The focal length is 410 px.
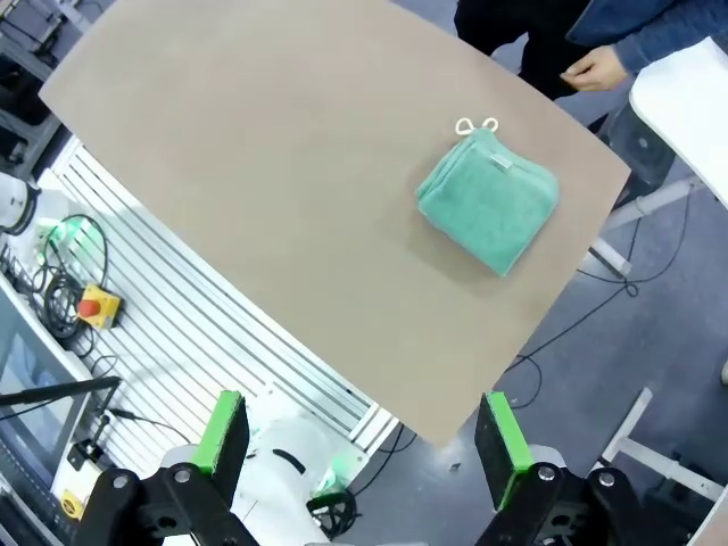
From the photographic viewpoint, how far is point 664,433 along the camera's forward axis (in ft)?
4.566

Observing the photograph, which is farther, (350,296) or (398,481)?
(398,481)

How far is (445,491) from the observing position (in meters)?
1.445

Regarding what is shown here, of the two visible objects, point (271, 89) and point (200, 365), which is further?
point (200, 365)

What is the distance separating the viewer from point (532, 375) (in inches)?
57.68

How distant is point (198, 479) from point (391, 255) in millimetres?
560

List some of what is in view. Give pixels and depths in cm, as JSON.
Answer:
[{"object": "green towel", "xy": [489, 199], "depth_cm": 57.6}]

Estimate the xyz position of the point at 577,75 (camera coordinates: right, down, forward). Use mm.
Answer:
(411, -398, 660)

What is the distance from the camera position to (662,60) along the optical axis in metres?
0.654

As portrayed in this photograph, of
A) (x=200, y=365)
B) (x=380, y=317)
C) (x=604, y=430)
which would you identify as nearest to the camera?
(x=380, y=317)

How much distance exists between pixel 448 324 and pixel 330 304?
184mm

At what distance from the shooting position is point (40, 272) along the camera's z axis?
77.2 centimetres

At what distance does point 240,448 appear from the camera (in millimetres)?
118

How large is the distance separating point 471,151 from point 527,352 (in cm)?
109.0

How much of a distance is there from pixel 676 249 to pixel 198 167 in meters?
1.851

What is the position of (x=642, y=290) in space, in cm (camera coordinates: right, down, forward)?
(115.4, 4.1, 146.0)

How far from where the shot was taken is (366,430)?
743 mm

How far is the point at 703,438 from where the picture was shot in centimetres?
136.9
